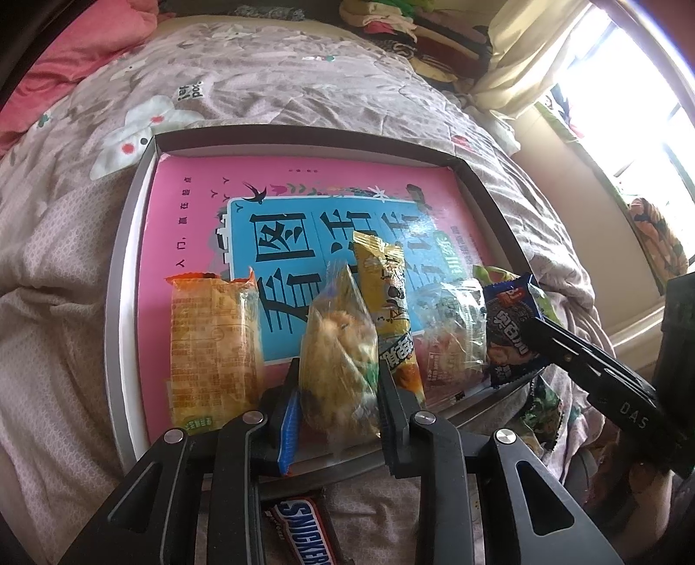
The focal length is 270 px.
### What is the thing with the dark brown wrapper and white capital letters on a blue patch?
It is a Snickers chocolate bar.

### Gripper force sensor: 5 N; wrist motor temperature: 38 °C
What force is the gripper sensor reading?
5 N

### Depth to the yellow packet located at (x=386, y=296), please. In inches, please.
5.4 inches

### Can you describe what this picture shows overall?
A shallow box with a pink and blue printed bottom sits on a patterned bed, holding several packaged snacks. Black gripper jaws reach in from the bottom of the view, and more wrapped items lie on the bedding outside the box. A bright window with pale curtains is at the upper right.

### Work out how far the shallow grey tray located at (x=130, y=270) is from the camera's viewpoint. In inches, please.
4.5 inches

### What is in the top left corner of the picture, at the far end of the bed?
A pinkish-red pillow or cushion

